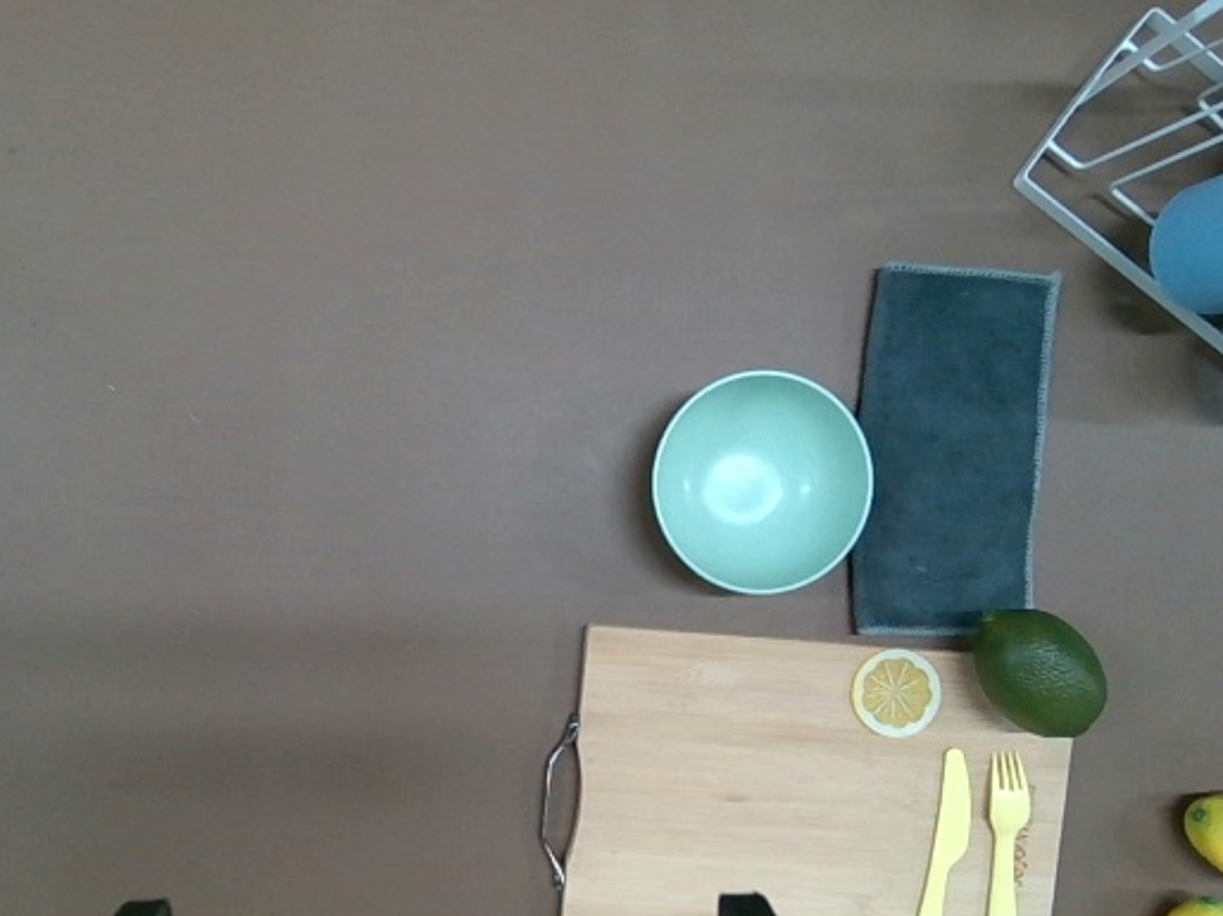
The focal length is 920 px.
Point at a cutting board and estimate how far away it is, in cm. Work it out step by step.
Position in the image: (734, 774)
Opposite edges: (578, 800), (1060, 834)
Size in pixels = √((1060 - 578)² + (834 - 800)²) = 483 px
Physical size ≈ 32.2 cm
Depth = focal length × physical size / size in pixels = 920 × 32.2 / 483 = 61.3 cm
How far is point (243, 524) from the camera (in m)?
0.592
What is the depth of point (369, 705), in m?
0.601
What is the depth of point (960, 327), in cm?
58.6
